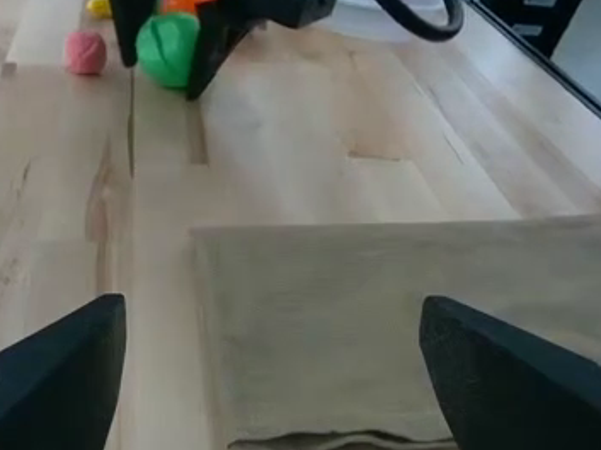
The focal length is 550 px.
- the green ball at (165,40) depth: 13.6 inches
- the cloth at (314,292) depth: 9.7 inches
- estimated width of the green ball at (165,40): 1.5 inches
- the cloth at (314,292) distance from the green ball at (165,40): 7.5 inches
